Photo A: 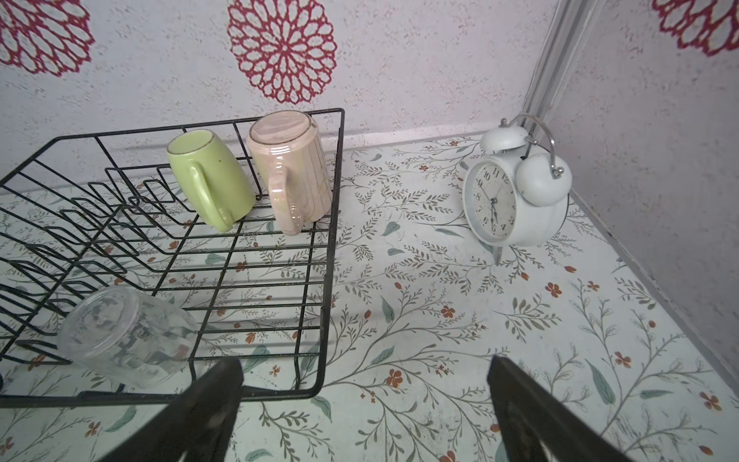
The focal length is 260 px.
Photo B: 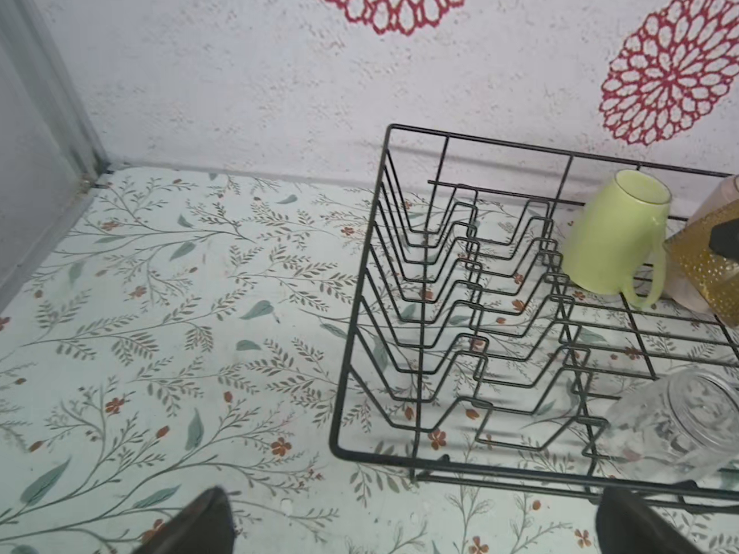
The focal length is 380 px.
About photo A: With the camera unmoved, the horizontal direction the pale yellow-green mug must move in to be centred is right.
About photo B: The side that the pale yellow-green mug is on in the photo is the right.
